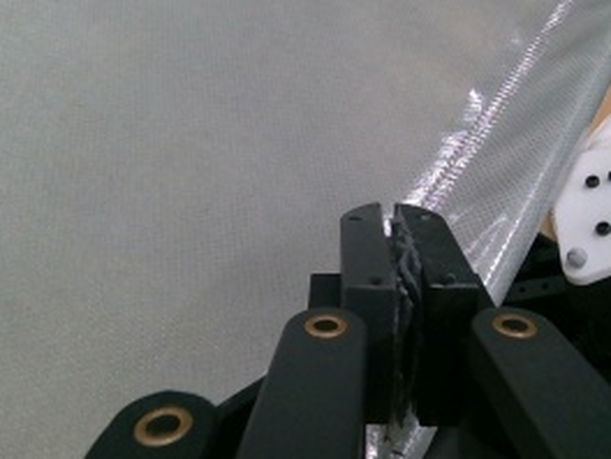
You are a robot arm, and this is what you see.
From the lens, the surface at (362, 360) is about 3 inches away.
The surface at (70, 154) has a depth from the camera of 7 inches.
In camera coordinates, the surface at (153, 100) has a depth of 8 inches.
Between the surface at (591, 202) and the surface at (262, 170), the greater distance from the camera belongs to the surface at (262, 170).
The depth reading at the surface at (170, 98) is 8 inches.
